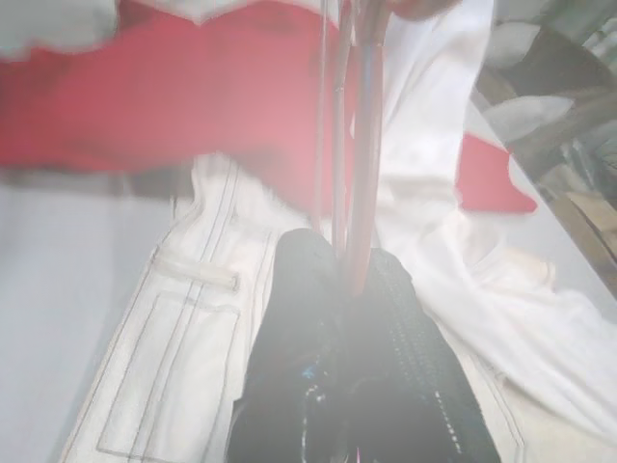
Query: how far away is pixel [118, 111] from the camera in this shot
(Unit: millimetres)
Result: Roughly 228mm.
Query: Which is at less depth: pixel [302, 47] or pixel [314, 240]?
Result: Pixel [314, 240].
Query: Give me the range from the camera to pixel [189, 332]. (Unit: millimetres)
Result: Roughly 208mm.
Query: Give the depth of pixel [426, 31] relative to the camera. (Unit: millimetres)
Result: Roughly 273mm.
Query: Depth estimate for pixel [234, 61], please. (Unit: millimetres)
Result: Roughly 260mm.
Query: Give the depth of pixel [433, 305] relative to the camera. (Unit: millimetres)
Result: Roughly 281mm.
